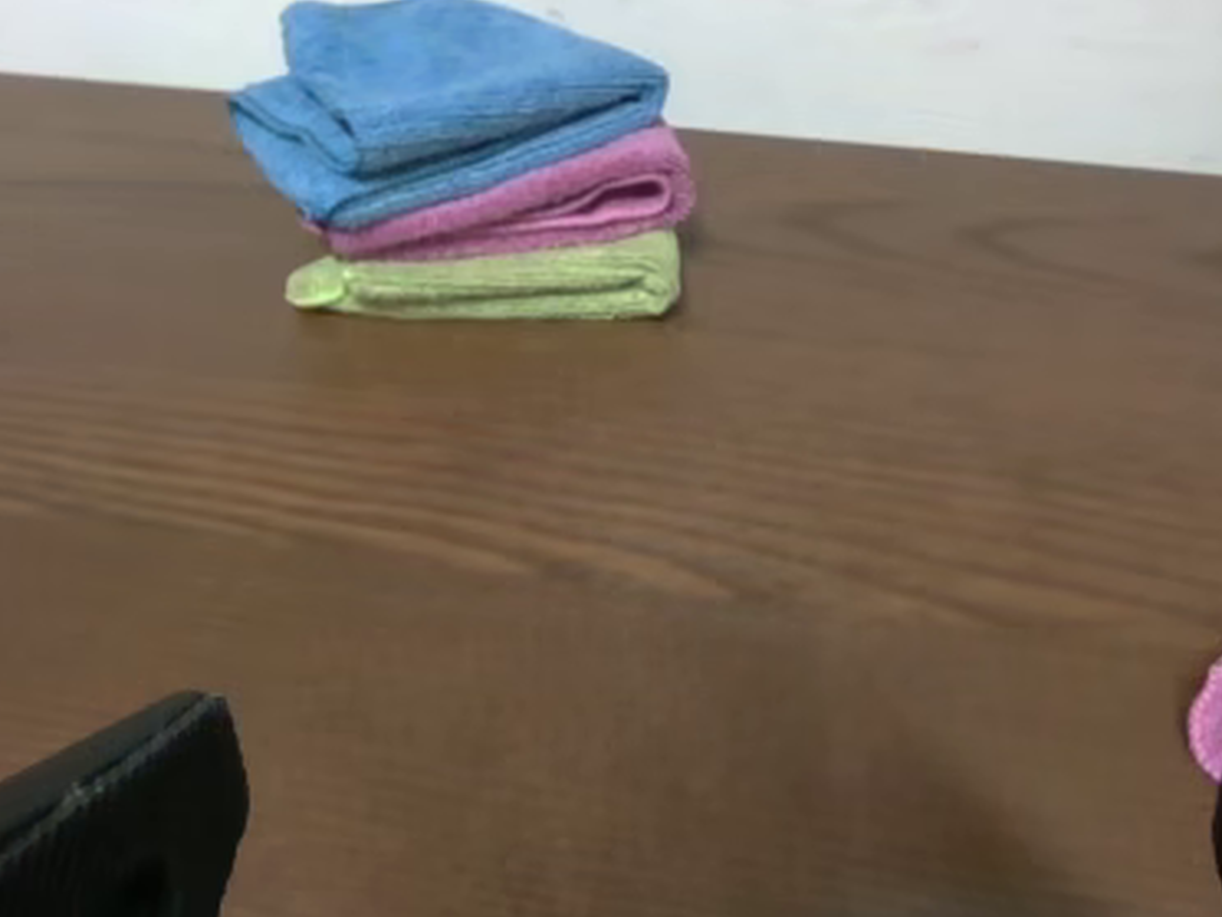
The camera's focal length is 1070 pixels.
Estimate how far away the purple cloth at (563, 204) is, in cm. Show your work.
True size ≈ 13.3 cm
Opposite edges: (372, 259), (688, 169)
Apparent size = √((688 − 372)² + (259 − 169)²) = 329 px
Distance from the camera = focal length × true size ÷ apparent size = 1070 × 13.3 ÷ 329 = 43.3 cm
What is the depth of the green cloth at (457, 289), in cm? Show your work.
True size ≈ 15.4 cm
Opposite edges: (294, 303), (677, 272)
Apparent size = √((677 − 294)² + (303 − 272)²) = 384 px
Distance from the camera = focal length × true size ÷ apparent size = 1070 × 15.4 ÷ 384 = 42.9 cm
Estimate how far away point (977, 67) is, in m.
0.604
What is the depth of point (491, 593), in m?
0.317
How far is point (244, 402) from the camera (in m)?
0.388
